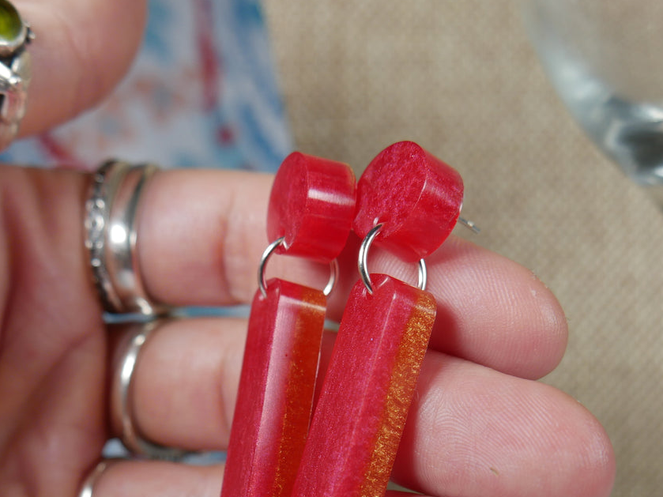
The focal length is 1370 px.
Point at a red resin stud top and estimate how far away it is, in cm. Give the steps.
Position in the image: (408, 201)
Opposite edges: (399, 142), (417, 260)
Span in the image = sqrt((417 - 399)**2 + (260 - 142)**2) = 119 px
Actual span ~ 1.5 cm
Distance = focal length * actual span / span in the image = 1370 * 1.5 / 119 = 17.3 cm
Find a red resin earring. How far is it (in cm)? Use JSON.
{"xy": [365, 389], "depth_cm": 17.1}
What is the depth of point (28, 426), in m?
0.209
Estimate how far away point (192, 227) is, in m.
0.207
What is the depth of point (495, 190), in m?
0.255
